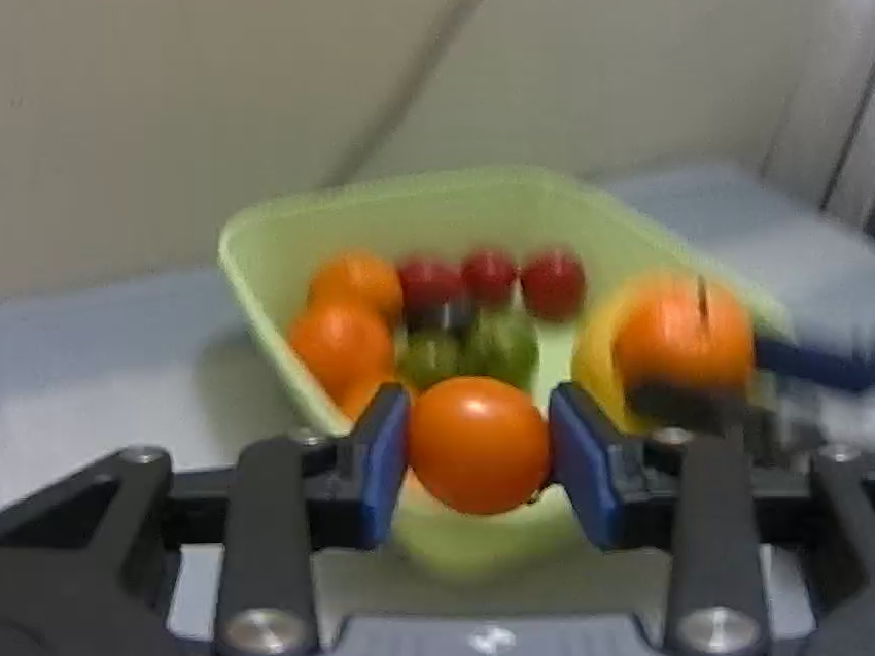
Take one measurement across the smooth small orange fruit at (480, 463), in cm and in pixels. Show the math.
Physical size ≈ 2.5 cm
Opposite edges: (480, 376), (480, 515)
Apparent size = 515 - 376 = 139 px
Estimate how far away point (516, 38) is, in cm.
39.3
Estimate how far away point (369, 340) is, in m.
0.256
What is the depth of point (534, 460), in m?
0.127
